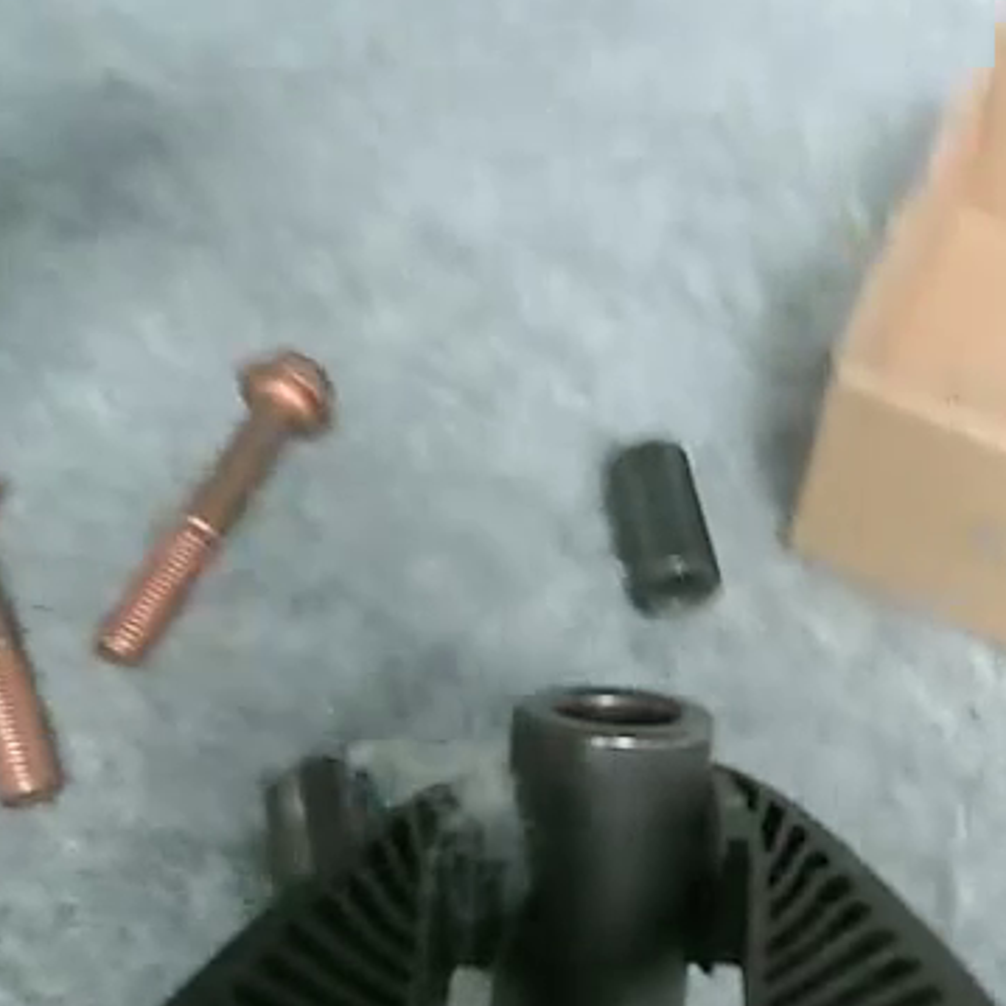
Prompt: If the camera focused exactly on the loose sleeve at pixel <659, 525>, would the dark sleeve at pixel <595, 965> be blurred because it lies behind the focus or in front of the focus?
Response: in front of the focus

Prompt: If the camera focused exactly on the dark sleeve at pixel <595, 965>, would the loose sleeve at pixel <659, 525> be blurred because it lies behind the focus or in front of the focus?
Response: behind the focus

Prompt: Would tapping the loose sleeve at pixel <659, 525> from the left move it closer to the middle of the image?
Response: no

